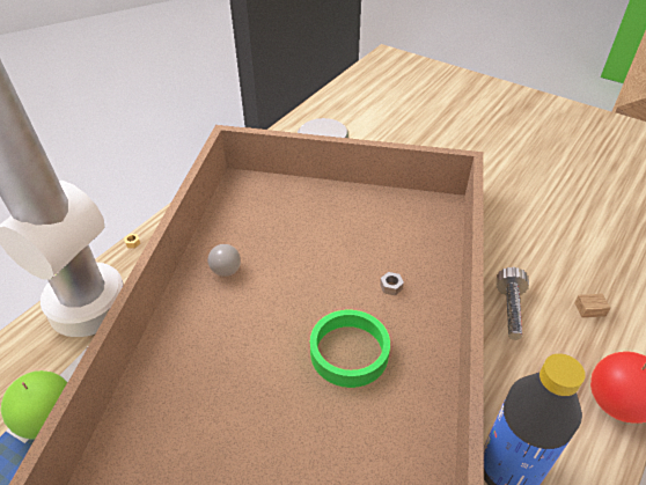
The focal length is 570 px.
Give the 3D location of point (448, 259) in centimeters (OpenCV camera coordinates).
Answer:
(16.8, 2.3, 76.4)

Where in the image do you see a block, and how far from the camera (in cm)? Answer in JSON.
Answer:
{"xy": [592, 306], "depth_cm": 69.1}

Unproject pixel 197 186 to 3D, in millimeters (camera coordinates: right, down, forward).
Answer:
(-177, -78, 792)

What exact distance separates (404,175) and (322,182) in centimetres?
12.7

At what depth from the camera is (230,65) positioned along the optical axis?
110.41 inches

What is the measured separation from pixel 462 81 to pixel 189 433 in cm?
83.0

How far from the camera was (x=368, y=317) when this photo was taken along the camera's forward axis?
2.184 feet

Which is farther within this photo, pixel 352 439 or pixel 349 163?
pixel 349 163

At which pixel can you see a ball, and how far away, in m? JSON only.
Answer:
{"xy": [224, 259], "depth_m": 0.715}

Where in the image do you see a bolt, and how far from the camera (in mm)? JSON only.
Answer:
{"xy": [512, 289], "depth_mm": 697}

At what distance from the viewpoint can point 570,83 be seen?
8.684 ft

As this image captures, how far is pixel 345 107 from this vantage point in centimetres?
104.1

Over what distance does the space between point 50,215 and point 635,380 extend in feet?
2.002

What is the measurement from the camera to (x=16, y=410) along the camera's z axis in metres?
0.546

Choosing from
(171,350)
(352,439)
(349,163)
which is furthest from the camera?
(349,163)

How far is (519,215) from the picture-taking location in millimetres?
831

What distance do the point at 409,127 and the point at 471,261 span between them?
392mm

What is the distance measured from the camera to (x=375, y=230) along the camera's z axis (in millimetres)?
805

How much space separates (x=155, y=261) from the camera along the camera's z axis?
68.7 cm
